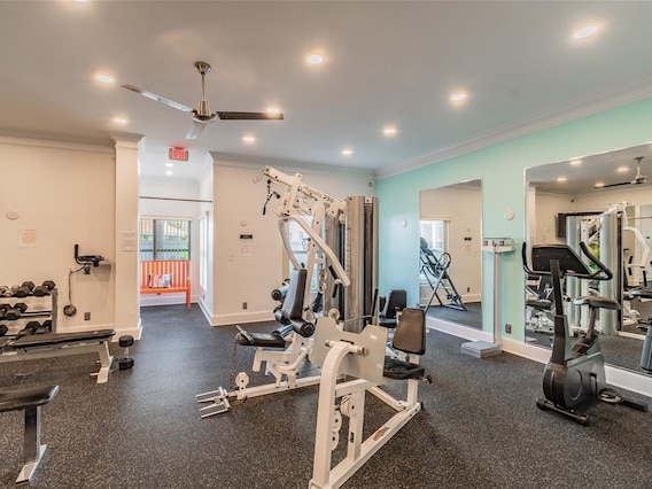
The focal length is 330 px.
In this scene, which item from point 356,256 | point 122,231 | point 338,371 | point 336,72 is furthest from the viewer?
point 122,231

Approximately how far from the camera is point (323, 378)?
176 centimetres

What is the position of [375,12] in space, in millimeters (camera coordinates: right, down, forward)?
(312, -1472, 2104)

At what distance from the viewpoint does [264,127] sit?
13.8 feet

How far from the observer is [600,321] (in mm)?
3760

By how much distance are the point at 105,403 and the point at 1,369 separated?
6.01 feet

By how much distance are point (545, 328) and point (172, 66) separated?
4.85 metres

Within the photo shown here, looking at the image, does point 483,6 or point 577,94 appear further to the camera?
point 577,94

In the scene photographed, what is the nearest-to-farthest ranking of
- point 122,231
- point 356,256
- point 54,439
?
1. point 54,439
2. point 356,256
3. point 122,231

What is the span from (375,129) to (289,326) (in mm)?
2710

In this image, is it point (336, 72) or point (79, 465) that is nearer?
point (79, 465)

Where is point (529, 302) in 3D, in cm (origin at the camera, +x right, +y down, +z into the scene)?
(249, 71, 416)

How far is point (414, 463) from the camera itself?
6.75 feet

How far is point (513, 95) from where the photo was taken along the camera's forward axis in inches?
133

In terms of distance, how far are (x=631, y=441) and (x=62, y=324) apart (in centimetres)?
619

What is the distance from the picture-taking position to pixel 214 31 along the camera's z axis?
228cm

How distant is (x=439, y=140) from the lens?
4.79 metres

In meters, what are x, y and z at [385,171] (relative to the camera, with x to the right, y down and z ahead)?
(1.15, -1.43, 6.54)

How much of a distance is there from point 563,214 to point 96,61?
4.92 m

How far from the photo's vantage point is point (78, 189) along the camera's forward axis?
4537 mm

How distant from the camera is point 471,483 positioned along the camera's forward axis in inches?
74.8

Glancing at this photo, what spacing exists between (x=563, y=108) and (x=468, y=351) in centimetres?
293

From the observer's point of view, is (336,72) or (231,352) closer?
(336,72)
